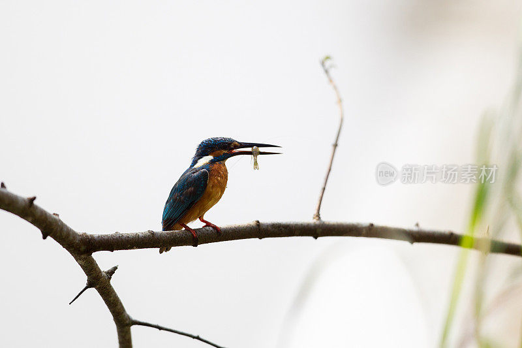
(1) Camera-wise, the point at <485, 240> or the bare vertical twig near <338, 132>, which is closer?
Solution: The point at <485, 240>, by the look of it.
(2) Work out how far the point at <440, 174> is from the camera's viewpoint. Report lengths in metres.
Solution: Approximately 0.558 m.
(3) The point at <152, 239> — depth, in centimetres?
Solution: Depth: 48.8 cm.
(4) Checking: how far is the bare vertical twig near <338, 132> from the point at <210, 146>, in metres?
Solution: The distance is about 0.120 m.
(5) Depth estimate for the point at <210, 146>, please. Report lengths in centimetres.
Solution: Roughly 63.5 cm.
